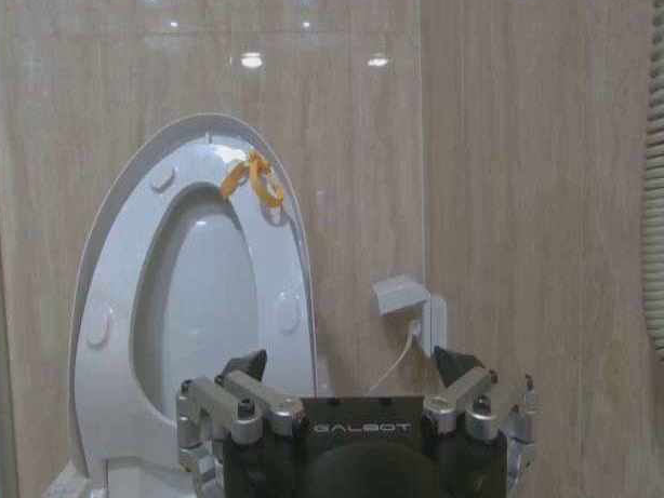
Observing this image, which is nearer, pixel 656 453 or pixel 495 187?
pixel 656 453

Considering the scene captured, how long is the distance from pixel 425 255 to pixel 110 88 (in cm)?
85.3

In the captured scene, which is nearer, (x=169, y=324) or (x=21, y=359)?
(x=169, y=324)

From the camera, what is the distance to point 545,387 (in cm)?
43.7

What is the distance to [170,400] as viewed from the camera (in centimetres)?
59.2

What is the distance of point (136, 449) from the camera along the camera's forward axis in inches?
21.70

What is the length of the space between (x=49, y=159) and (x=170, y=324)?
0.56 metres

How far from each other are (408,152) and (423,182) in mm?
69

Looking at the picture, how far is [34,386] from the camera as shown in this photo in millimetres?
888

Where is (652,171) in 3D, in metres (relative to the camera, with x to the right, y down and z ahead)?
(0.253, -0.046, 0.268)

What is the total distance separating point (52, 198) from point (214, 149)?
55.3 cm

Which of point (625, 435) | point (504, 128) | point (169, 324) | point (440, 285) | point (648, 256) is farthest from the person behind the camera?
point (440, 285)

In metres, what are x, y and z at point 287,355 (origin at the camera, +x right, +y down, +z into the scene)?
(-0.070, 0.125, 0.544)

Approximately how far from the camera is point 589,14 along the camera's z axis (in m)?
0.36

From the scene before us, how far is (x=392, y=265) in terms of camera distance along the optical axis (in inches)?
36.03

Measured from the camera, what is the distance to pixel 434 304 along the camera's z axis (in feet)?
2.56

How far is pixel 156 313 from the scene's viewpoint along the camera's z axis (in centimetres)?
60.1

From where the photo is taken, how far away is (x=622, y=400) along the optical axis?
1.069 ft

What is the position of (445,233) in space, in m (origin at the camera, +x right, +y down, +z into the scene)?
(0.252, -0.026, 0.775)

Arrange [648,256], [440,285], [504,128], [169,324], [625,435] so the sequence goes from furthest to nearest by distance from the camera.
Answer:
[440,285]
[169,324]
[504,128]
[625,435]
[648,256]

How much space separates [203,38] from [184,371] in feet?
2.03

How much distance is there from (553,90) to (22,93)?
1.14m
